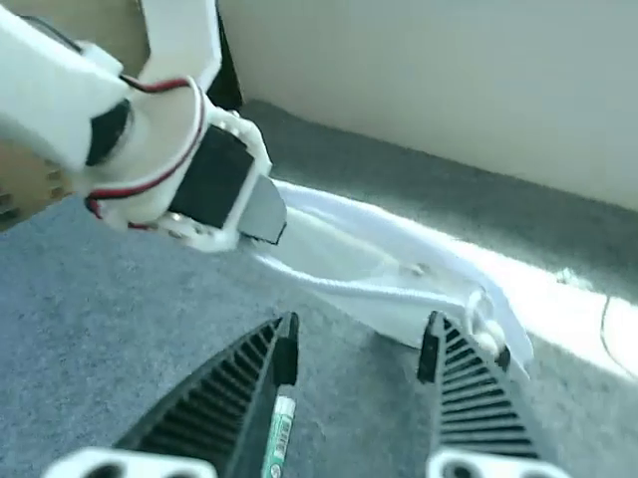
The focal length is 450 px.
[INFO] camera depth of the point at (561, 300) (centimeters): 38
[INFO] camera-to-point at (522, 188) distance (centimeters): 50
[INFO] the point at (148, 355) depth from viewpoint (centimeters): 40
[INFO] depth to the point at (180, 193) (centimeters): 15
